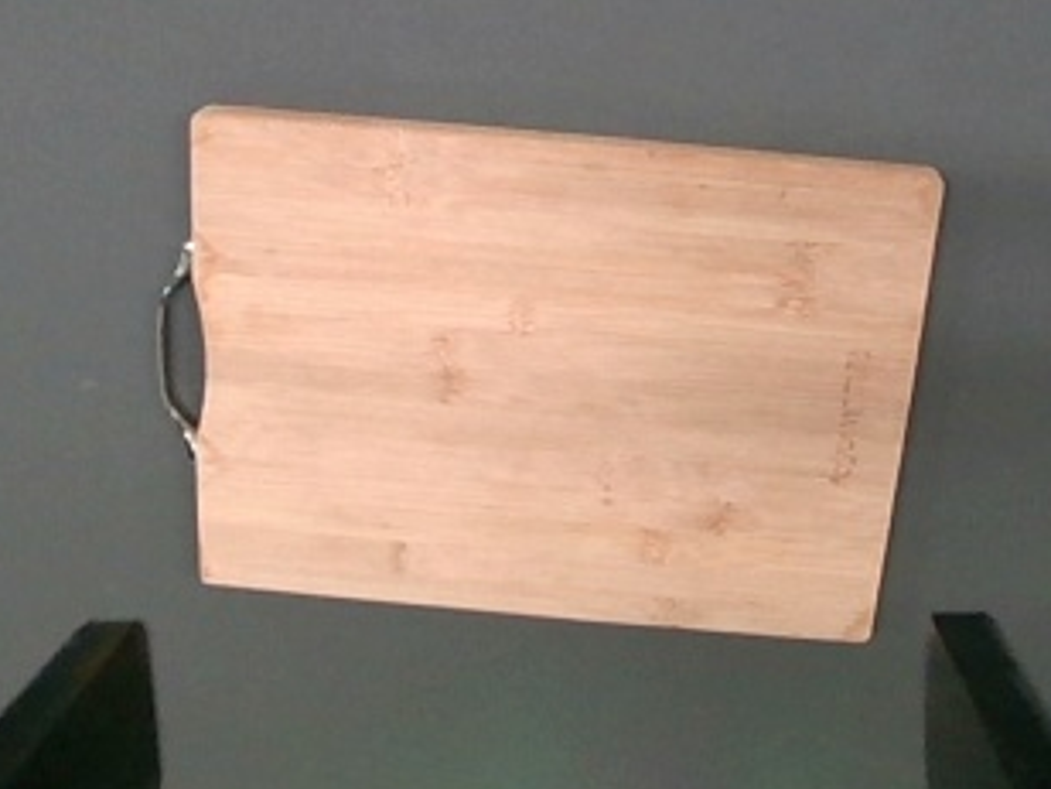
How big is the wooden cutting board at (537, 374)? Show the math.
Physical span ≈ 32.5 cm
Edges: (205, 347), (905, 404)
Span in the image = √((905 - 205)² + (404 - 347)²) = 702 px
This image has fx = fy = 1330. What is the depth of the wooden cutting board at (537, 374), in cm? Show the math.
Depth = focal length · physical span / span in the image = 1330 · 32.5 / 702 = 61.6 cm
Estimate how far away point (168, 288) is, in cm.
61.5
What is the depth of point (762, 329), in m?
0.601
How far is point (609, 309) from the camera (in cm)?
60.0
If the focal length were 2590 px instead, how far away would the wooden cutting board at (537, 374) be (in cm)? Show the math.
Depth = focal length · physical span / span in the image = 2590 · 32.5 / 702 = 119.9 cm
